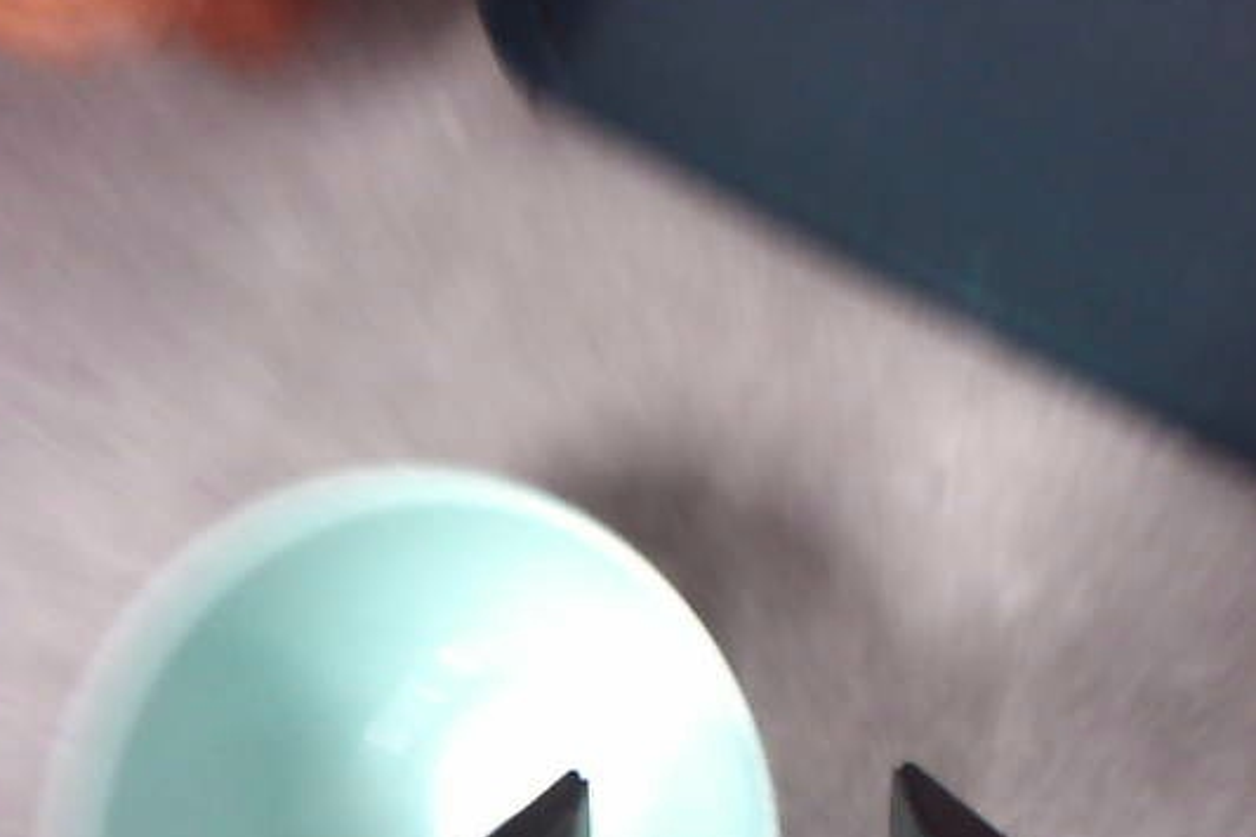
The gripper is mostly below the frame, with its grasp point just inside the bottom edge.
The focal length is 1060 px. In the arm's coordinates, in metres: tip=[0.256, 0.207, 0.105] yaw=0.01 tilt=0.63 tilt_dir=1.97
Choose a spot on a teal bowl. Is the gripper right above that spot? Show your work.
Teal bowl: at (269, 765)
Where the gripper would land: (854, 792)
Gap right in the picture ~ -0.108 m
Gap up in the picture ~ 0.004 m
Picture right, in the arm's axes = (cos(yaw), sin(yaw)) = (cos(0.01), sin(0.01)) = (1.000, 0.010)
Picture up, in the arm's axes = (-sin(yaw), cos(yaw)) = (-0.010, 1.000)
Move = gap right * picture right + gap up * picture up = -0.108 * (1.000, 0.010) + 0.004 * (-0.010, 1.000) = (-0.108, 0.003) m
Target = tip + move = (0.256, 0.207) + (-0.108, 0.003) = (0.148, 0.210) m
Distance to move = sqrt((-0.108)**2 + 0.003**2) = 0.108 m
Lined up (within 0.02 m)? 0.108 >= 0.02, so no
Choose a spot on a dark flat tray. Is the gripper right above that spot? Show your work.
Dark flat tray: at (1094, 196)
Where the gripper would land: (854, 792)
Gap right in the picture ~ 0.048 m
Gap up in the picture ~ 0.113 m
Picture right, in the arm's axes = (cos(yaw), sin(yaw)) = (cos(0.01), sin(0.01)) = (1.000, 0.010)
Picture up, in the arm's axes = (-sin(yaw), cos(yaw)) = (-0.010, 1.000)
Move = gap right * picture right + gap up * picture up = 0.048 * (1.000, 0.010) + 0.113 * (-0.010, 1.000) = (0.047, 0.113) m
Target = tip + move = (0.256, 0.207) + (0.047, 0.113) = (0.303, 0.320) m
Distance to move = sqrt(0.047**2 + 0.113**2) = 0.122 m
Lined up (within 0.02 m)? 0.122 >= 0.02, so no
